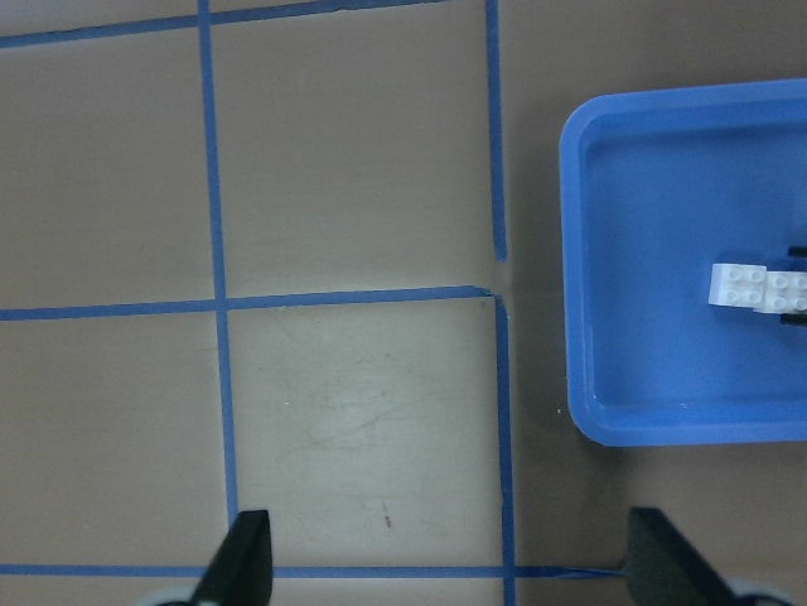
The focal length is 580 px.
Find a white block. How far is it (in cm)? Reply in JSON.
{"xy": [738, 284], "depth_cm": 44.6}
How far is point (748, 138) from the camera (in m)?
0.456
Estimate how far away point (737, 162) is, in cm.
45.8
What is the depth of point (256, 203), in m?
0.495
